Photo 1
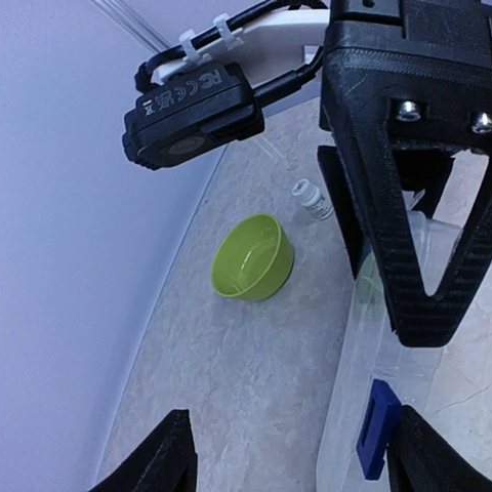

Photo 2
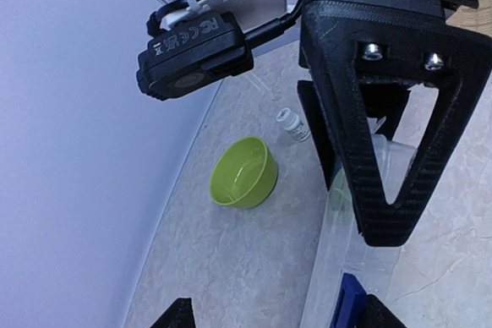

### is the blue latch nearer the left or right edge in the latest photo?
Right.

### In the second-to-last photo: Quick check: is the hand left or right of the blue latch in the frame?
Left.

